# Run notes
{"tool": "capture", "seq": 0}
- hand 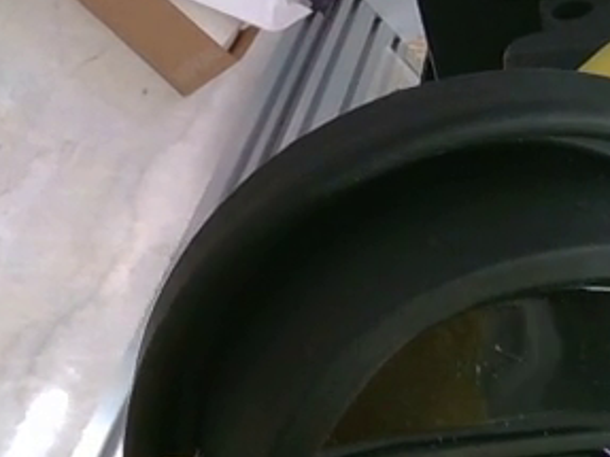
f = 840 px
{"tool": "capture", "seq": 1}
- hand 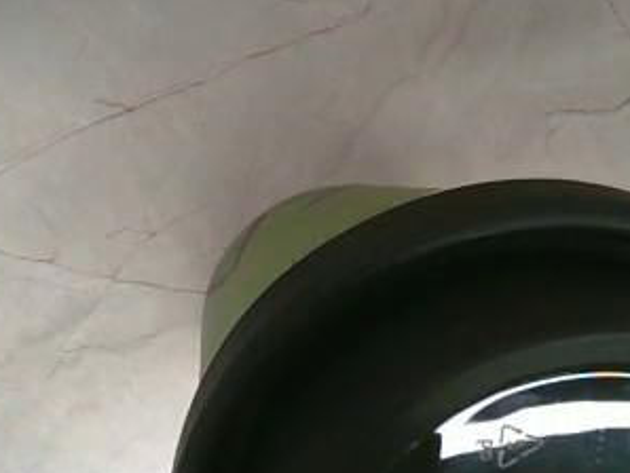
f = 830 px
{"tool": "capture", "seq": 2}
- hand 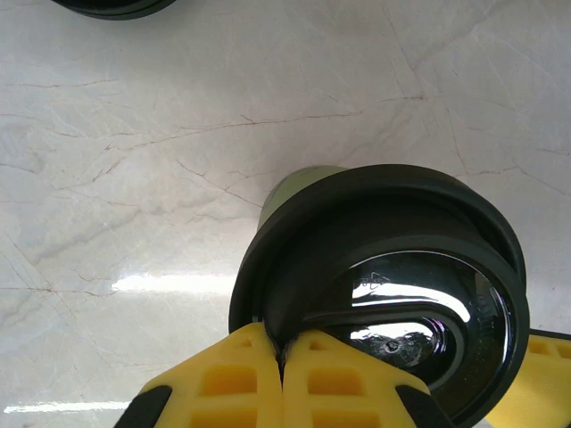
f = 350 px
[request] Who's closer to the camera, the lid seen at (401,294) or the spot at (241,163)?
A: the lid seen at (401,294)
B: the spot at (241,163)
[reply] A
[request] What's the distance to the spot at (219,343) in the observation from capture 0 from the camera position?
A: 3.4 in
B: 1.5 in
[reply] A
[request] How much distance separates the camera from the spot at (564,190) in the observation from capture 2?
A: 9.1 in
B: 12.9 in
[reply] A
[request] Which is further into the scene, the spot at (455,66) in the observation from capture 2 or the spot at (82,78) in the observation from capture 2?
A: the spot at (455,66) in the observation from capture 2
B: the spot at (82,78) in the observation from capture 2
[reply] A
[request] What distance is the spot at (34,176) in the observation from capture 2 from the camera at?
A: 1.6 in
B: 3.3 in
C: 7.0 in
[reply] C
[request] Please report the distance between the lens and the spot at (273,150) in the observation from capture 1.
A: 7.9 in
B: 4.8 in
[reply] A
